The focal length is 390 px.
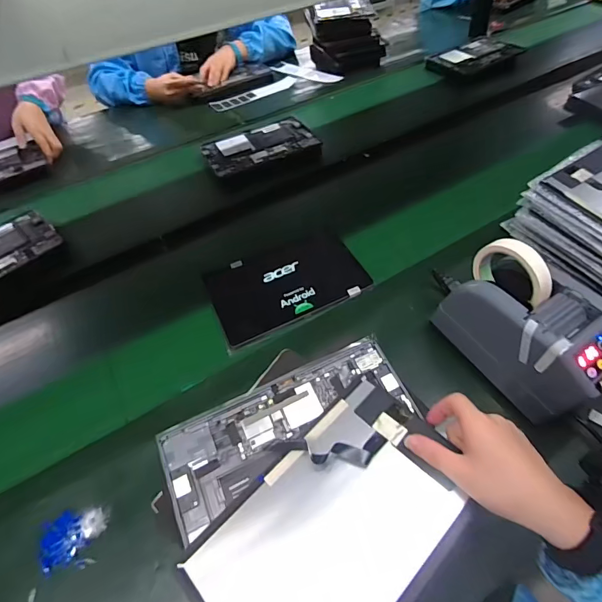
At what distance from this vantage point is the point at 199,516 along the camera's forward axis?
14.91 inches

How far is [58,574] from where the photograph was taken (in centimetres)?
44.9

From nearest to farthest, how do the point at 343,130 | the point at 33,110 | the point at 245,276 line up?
the point at 245,276, the point at 33,110, the point at 343,130

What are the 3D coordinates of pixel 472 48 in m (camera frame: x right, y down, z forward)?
(0.541, -0.798, 1.199)

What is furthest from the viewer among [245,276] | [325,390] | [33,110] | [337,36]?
[337,36]

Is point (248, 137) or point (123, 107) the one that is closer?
point (248, 137)

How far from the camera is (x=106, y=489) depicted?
1.632ft

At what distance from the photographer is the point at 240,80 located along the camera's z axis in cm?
120.8

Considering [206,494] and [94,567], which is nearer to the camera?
[206,494]

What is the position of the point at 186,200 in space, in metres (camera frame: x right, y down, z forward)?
(-0.238, -0.209, 0.836)

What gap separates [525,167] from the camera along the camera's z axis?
0.65 metres

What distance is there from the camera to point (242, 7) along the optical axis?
29.9 centimetres

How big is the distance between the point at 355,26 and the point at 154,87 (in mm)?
603

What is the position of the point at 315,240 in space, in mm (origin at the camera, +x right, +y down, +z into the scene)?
(27, -110, 709)

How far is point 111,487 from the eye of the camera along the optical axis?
1.631 ft

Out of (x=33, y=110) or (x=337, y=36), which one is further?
(x=337, y=36)

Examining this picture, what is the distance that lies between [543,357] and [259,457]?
32.7 cm

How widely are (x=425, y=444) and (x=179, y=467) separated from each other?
240 mm

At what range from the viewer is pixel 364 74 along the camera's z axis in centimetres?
120.2

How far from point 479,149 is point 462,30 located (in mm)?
954

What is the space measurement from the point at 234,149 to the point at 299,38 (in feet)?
2.25

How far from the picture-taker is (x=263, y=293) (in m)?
0.66

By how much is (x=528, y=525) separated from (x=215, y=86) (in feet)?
4.17
